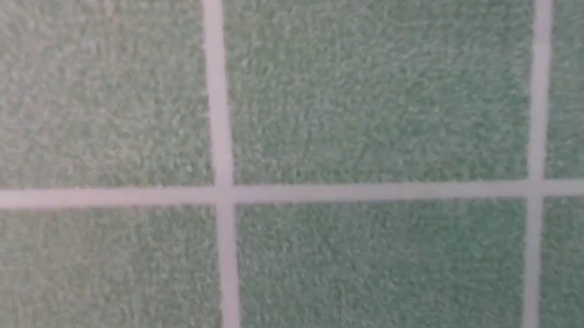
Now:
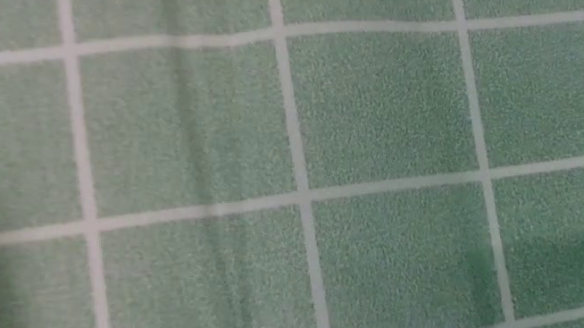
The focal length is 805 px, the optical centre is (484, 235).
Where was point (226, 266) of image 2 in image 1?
out of view
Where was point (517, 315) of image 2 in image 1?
out of view
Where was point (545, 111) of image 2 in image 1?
out of view
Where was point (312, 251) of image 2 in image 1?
out of view
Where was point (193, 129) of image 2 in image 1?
out of view
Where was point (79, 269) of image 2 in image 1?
out of view
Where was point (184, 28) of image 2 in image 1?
out of view
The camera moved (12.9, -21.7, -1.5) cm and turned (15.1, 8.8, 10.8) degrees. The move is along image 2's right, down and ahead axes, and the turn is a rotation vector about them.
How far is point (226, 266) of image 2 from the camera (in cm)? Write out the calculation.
In image 1: out of view, so can't triangulate
Depth ≈ 17.9 cm
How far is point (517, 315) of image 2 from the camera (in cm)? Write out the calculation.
In image 1: out of view, so can't triangulate
Depth ≈ 20.1 cm
